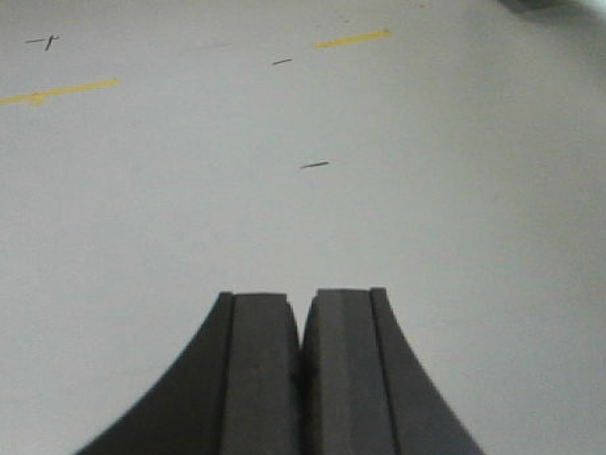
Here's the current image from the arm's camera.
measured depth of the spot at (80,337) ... 1.3 metres
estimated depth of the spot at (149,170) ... 1.7 metres
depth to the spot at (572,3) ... 2.3 metres
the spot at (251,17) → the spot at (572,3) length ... 1.2 metres
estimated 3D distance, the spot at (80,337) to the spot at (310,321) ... 1.2 metres
